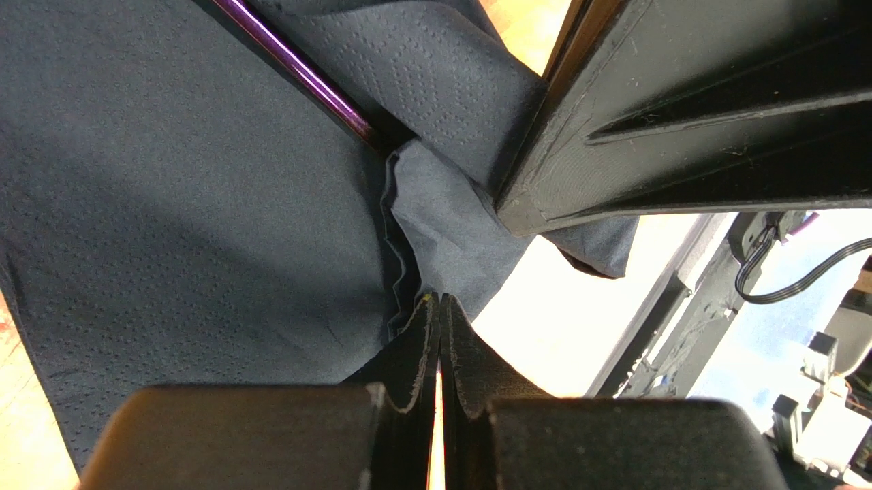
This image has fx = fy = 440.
Q1. Does the purple utensil handle located at column 307, row 77 lie more than 14 cm away from the gripper's fingertips in a direct line? Answer in JSON.
A1. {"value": false}

Q2. Is the gap between the gripper fingertips and the napkin located at column 205, row 204 larger than 3.4 cm, measured in a straight line? Answer in JSON.
A2. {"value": true}

